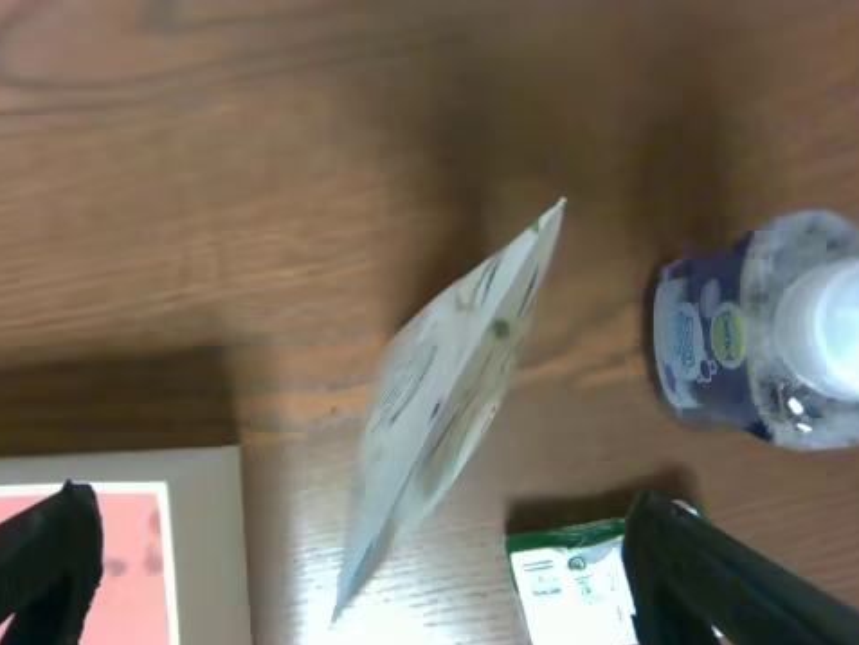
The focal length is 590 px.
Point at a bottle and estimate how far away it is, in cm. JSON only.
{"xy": [795, 317], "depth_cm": 17.3}
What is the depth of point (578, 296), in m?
0.292
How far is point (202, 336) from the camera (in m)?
0.313
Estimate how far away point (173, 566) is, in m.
0.215
